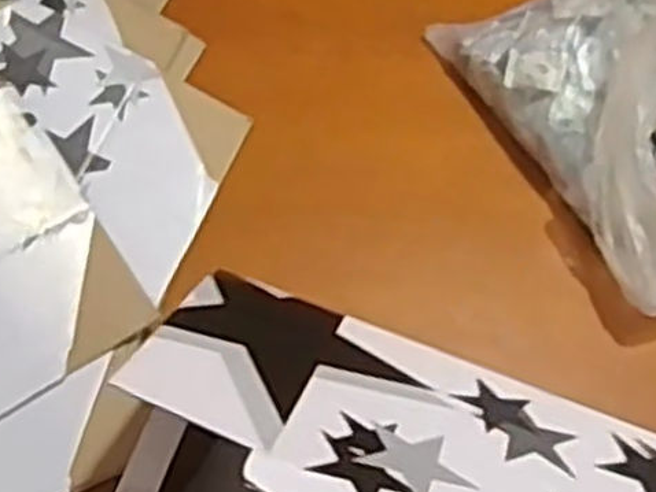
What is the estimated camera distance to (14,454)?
0.596 metres

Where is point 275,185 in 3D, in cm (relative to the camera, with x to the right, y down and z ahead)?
(-3.7, -4.2, 70.5)

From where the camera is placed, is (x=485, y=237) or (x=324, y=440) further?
(x=485, y=237)

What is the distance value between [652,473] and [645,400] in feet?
0.518

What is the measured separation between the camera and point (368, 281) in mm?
668

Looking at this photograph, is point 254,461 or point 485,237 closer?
point 254,461

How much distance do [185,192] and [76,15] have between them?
0.154 metres

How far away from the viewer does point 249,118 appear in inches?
28.75

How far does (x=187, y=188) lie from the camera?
693mm

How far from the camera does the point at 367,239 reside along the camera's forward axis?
68.6 centimetres

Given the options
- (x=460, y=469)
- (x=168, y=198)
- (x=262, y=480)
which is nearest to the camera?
(x=262, y=480)

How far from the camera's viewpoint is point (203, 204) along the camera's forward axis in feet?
2.271

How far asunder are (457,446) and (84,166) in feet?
1.092

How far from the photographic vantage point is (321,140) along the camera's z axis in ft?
2.352

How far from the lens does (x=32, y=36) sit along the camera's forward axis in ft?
2.276

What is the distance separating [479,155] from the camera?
2.342 feet

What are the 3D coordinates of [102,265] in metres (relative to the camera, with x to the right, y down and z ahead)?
(-0.144, 0.012, 0.638)

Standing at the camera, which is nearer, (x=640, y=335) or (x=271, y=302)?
(x=271, y=302)

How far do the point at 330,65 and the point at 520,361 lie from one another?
0.826 ft

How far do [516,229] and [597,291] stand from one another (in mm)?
67

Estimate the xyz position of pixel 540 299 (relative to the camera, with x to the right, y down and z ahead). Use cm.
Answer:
(14.0, 3.5, 67.6)

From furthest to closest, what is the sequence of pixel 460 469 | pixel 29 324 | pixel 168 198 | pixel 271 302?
pixel 168 198 → pixel 29 324 → pixel 271 302 → pixel 460 469

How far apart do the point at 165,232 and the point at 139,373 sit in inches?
9.30
